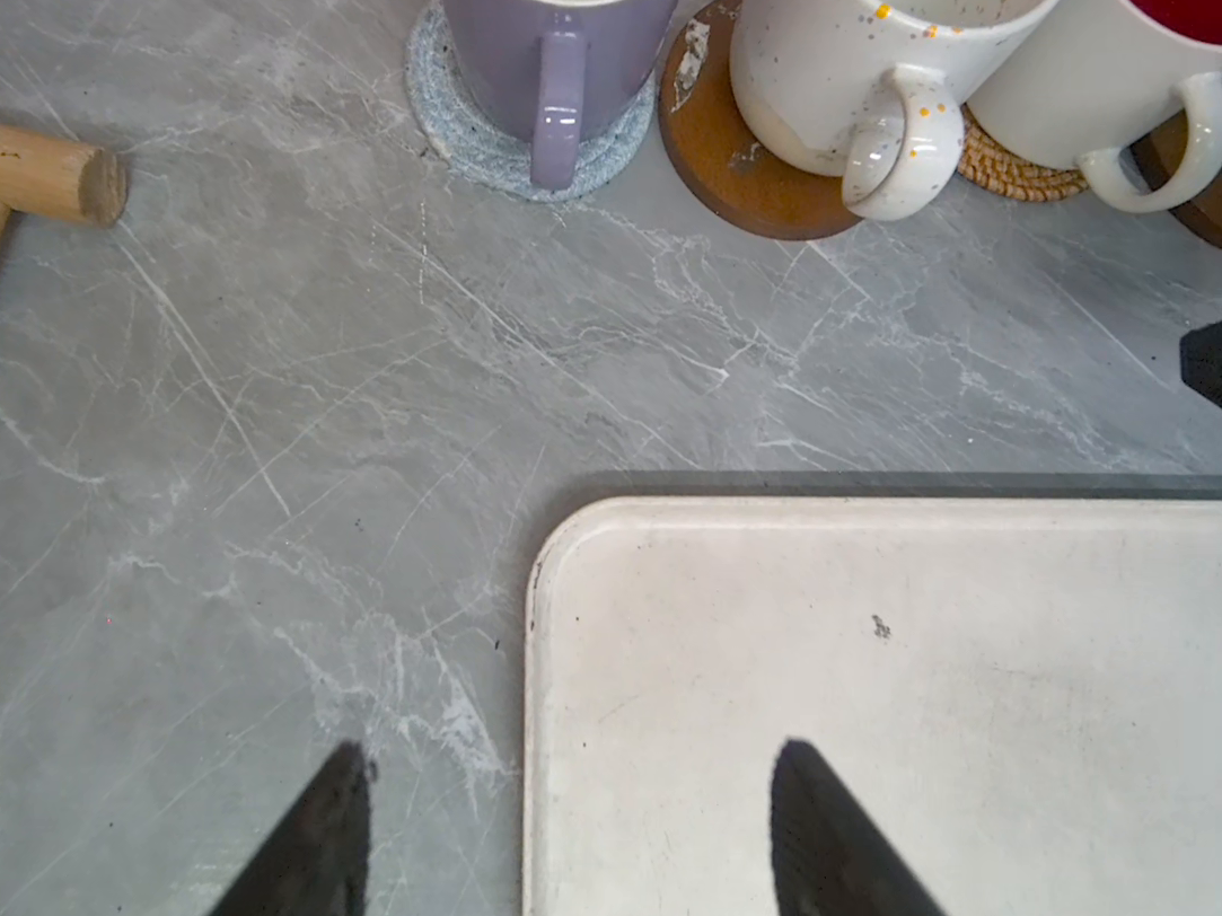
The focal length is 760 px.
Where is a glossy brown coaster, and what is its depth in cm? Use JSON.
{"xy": [777, 202], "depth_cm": 30.8}
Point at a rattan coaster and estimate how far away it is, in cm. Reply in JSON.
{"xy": [1034, 183], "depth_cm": 32.9}
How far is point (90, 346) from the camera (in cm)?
27.9
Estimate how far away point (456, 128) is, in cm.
31.0
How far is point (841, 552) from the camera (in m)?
0.279
